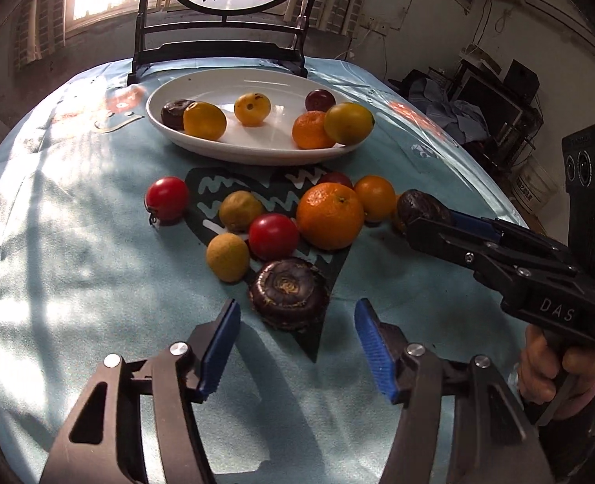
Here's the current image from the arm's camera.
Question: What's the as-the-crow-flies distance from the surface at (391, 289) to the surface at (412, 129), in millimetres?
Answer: ~325 millimetres

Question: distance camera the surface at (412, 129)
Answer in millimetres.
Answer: ~352 millimetres

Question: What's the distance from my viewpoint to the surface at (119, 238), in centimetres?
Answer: ~13.2 centimetres

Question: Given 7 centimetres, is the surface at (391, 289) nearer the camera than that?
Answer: no

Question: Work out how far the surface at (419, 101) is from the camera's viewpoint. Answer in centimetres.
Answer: ~92.8 centimetres

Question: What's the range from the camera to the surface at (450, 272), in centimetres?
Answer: ~18.5 centimetres

